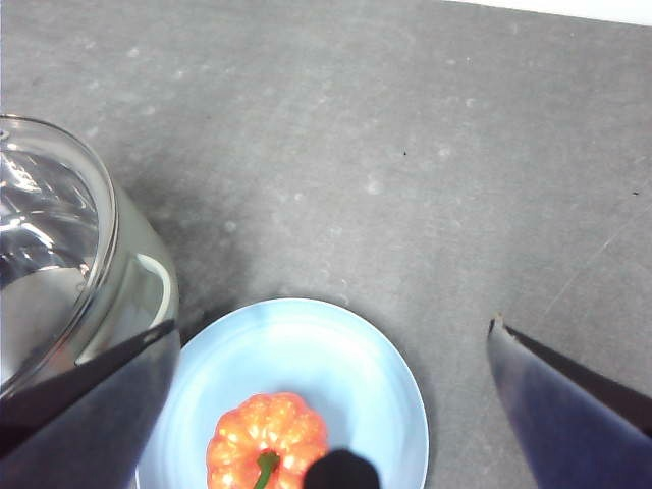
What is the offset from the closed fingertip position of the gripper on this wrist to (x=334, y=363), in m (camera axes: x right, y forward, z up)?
(0.000, 0.226, -0.068)

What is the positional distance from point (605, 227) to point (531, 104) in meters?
0.167

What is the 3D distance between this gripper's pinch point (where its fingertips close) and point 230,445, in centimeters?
18.9

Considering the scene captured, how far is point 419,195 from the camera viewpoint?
0.449m

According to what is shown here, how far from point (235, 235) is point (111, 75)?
0.289 m

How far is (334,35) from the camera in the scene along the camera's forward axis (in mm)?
586

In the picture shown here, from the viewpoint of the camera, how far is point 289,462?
27.7 centimetres

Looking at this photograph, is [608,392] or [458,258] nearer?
[608,392]

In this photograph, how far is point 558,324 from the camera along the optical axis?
1.231ft

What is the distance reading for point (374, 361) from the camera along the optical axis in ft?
1.163

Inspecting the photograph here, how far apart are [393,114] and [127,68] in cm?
32.8

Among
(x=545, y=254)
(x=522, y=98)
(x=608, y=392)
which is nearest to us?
(x=608, y=392)

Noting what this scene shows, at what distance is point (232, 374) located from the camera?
1.178 ft

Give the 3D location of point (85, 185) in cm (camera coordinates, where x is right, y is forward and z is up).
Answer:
(-16.9, 31.2, 3.9)

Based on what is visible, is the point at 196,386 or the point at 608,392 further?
the point at 196,386

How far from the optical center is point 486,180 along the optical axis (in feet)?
1.493

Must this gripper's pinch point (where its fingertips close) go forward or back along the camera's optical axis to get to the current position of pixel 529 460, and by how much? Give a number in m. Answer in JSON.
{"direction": "back", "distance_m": 0.025}

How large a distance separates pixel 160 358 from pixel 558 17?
2.173ft

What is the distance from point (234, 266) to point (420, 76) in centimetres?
31.4

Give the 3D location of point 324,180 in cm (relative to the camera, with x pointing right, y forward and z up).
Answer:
(-1.0, 46.2, 6.3)

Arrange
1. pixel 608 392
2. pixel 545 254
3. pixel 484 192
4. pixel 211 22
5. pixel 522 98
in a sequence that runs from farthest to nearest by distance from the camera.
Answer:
pixel 211 22
pixel 522 98
pixel 484 192
pixel 545 254
pixel 608 392

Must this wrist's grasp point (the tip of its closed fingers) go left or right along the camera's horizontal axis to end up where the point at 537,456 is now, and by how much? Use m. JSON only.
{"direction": "right", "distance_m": 0.047}

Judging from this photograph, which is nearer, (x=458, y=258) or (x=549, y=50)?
(x=458, y=258)

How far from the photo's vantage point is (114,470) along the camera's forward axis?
97 mm

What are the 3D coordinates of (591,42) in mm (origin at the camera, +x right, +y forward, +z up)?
(313, 562, 245)

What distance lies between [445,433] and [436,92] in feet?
1.197

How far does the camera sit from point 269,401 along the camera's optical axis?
0.975 ft
